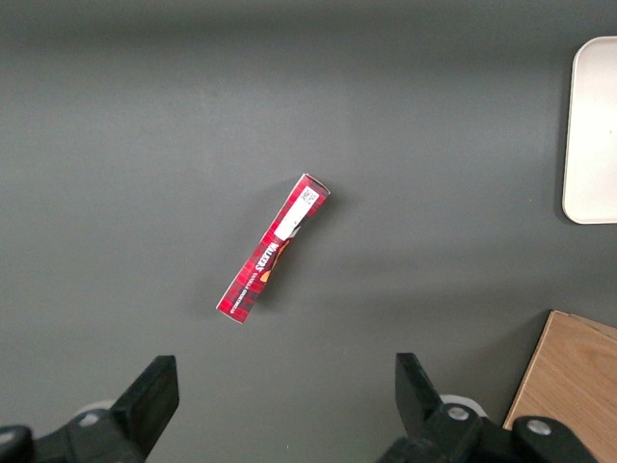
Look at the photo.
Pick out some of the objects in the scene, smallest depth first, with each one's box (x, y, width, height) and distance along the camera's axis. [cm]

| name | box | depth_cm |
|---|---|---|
| red plaid box | [217, 174, 113, 149] | 46.8 |
| white plastic tray | [563, 37, 54, 187] | 55.3 |

